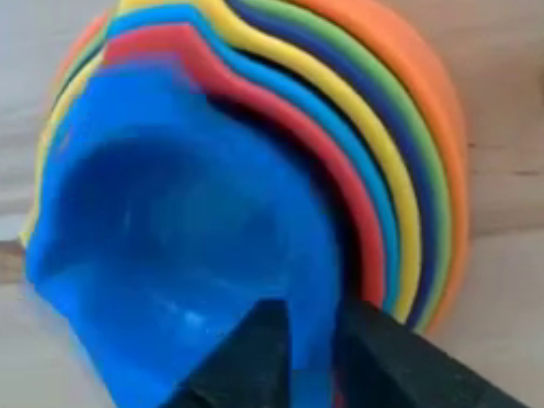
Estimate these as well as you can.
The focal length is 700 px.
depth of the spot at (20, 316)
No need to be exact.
Roughly 24 cm

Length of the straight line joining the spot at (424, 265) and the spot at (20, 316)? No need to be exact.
Roughly 16 cm

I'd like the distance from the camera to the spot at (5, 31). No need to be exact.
Roughly 20 cm

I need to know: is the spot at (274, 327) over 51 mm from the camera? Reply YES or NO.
YES

